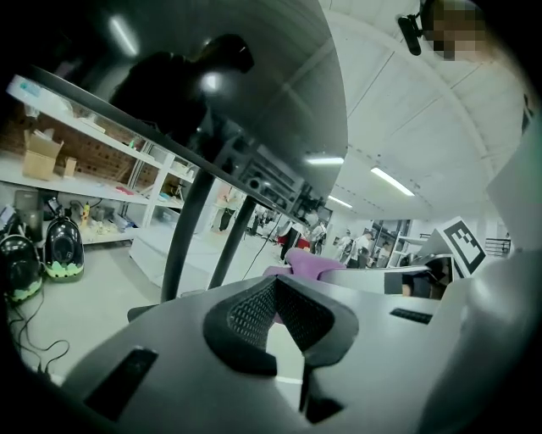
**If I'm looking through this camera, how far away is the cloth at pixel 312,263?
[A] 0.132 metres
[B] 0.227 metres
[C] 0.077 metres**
A

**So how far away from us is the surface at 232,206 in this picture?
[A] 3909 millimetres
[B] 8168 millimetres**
A

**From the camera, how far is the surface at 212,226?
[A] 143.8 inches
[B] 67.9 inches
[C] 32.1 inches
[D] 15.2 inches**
A

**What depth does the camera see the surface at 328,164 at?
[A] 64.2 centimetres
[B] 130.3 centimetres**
A

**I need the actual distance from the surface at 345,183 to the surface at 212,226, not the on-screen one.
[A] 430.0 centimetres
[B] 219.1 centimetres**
A

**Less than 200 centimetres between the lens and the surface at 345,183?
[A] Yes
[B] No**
B

